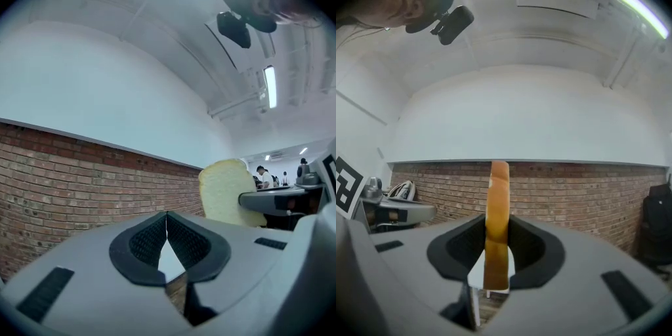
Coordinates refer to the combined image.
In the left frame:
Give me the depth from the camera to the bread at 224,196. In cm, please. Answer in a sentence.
The z-distance from the camera to the bread at 224,196 is 16.7 cm.

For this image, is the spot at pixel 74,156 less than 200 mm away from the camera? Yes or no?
no

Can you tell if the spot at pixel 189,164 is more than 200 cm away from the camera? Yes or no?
no

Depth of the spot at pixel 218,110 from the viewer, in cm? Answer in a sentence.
Seen from the camera, the spot at pixel 218,110 lies at a depth of 189.8 cm.

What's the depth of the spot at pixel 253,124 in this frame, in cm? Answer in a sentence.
The spot at pixel 253,124 appears at a camera distance of 269.1 cm.

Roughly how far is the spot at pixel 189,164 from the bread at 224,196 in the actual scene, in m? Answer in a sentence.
The bread at 224,196 lies at a distance from the spot at pixel 189,164 of about 1.065 m.

